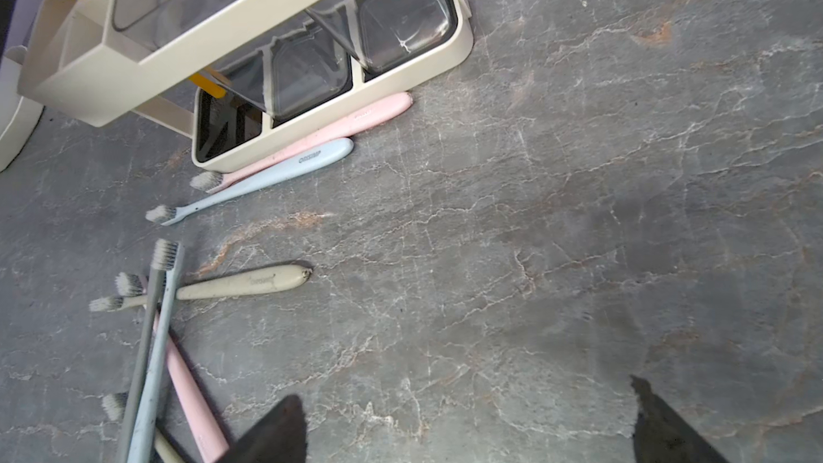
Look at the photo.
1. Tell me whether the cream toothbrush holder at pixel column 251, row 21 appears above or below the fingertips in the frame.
Above.
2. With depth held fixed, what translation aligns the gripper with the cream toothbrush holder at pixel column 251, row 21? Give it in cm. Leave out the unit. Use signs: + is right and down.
(-11.1, -7.9)
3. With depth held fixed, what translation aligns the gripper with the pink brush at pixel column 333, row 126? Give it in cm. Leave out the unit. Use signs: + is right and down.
(-9.5, -1.5)
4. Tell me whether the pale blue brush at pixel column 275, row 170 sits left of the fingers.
Yep.
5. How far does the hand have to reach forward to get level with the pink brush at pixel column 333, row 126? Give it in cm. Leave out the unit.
19.7
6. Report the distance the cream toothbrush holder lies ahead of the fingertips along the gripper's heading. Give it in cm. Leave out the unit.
14.6
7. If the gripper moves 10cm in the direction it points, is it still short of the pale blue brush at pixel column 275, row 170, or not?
Yep.
